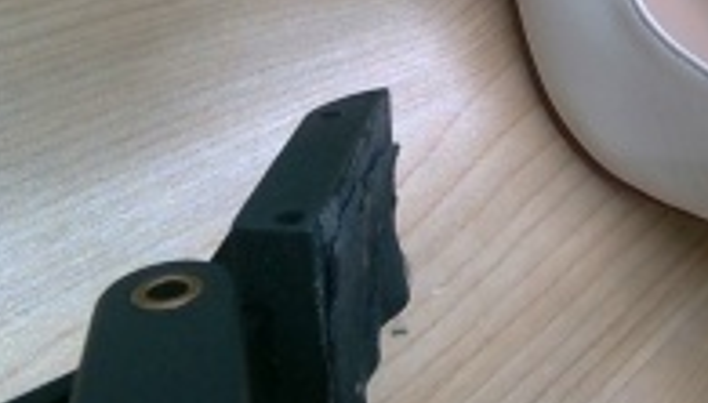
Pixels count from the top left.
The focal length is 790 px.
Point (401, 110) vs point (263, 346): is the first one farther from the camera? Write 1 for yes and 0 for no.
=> 1
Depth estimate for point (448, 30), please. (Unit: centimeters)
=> 19.1
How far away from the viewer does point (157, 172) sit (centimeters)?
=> 16.1
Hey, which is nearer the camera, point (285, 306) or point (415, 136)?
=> point (285, 306)
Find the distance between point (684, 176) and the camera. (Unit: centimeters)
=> 16.5
